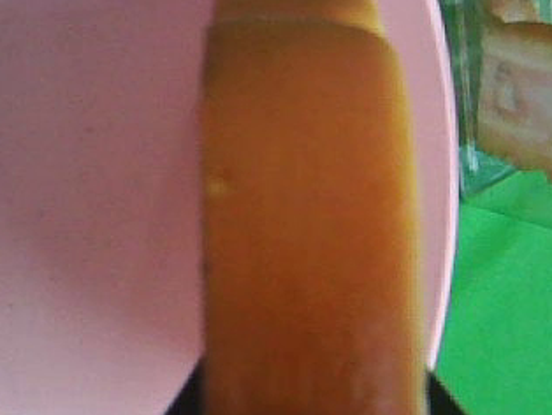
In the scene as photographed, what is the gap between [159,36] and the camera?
0.175 metres

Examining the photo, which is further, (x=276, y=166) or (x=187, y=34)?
(x=187, y=34)

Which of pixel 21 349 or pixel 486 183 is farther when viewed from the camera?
pixel 486 183

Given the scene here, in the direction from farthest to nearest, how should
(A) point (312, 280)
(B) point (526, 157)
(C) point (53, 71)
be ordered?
1. (B) point (526, 157)
2. (C) point (53, 71)
3. (A) point (312, 280)

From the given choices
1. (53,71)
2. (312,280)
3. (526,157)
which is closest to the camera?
(312,280)

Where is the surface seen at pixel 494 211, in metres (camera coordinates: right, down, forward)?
(0.070, 0.001, 0.275)

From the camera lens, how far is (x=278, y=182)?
7.1 centimetres

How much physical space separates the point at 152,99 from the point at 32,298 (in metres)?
0.045

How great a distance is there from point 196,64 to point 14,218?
0.049m

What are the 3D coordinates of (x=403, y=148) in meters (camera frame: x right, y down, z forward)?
(0.011, -0.005, 0.073)

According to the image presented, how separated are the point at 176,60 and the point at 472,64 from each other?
107mm

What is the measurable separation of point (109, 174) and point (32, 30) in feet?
0.104

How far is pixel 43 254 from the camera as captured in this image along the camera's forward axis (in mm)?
165

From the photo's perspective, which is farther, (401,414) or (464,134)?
(464,134)

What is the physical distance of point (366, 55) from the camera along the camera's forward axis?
0.245 ft

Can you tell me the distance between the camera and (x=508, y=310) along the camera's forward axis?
0.301 metres

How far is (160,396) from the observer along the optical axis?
190 mm

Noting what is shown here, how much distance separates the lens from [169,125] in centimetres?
18.1

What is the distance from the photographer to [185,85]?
0.596ft

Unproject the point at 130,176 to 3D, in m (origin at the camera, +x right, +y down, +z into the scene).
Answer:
(-0.029, -0.006, 0.177)

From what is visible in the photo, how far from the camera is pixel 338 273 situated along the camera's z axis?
0.231 ft

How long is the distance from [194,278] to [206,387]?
0.394 ft

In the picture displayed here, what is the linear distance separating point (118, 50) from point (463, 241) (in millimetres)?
145
